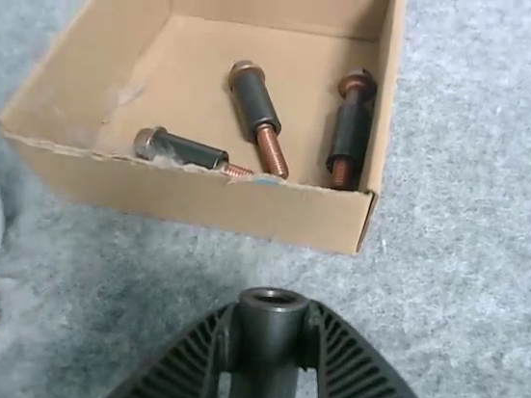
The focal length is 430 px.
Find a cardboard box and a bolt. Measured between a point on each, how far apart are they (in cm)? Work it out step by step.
Cardboard box: pixel (134, 65), depth ≈ 24.4 cm
Bolt: pixel (246, 77), depth ≈ 23.0 cm
Difference across the image ≈ 6.5 cm
Depth difference = 24.4 − 23.0 = 1.4 cm
Distance = √(difference across the image² + depth difference²) = √(6.5² + 1.4²) = 6.6 cm
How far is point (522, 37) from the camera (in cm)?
28.0
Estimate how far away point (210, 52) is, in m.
0.270
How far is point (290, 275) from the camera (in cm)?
19.6
